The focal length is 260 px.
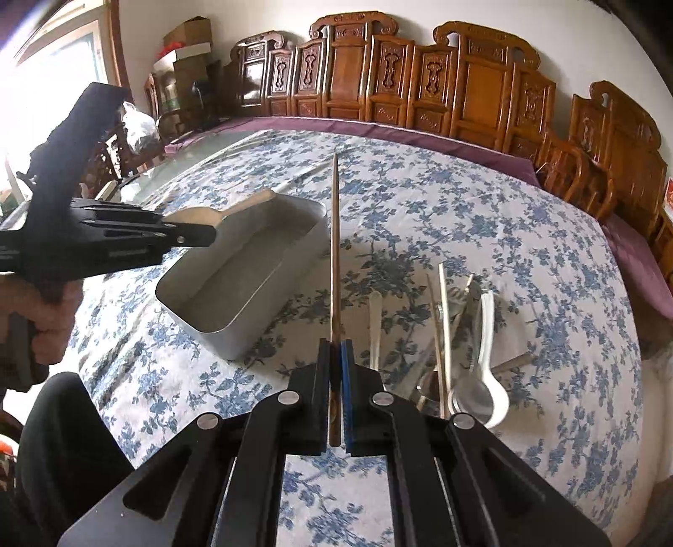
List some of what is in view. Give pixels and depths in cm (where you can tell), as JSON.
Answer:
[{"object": "metal spoon", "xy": [471, 396], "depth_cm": 19.9}, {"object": "counter", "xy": [463, 211], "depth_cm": 38.5}, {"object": "single brown chopstick", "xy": [335, 253]}, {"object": "white ceramic spoon", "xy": [488, 370], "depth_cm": 20.7}]

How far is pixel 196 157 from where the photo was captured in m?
0.658

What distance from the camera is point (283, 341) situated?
250 mm

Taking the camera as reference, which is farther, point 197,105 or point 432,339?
point 197,105

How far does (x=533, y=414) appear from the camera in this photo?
0.174 meters

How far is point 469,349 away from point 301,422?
8.55 inches

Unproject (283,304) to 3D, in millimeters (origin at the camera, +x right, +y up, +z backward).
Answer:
(-55, -21, -272)

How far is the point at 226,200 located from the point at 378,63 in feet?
3.768

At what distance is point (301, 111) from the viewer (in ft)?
4.207

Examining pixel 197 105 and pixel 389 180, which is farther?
pixel 197 105

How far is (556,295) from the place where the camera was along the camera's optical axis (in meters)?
0.262

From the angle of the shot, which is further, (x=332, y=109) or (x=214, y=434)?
(x=332, y=109)

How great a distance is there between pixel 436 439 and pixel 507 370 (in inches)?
8.15

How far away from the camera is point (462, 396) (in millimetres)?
200

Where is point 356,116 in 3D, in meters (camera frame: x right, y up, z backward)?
(0.113, 0.887, -1.161)

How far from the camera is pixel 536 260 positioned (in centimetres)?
30.6

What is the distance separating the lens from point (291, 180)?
1.526ft

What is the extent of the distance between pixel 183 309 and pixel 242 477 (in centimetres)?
27.9
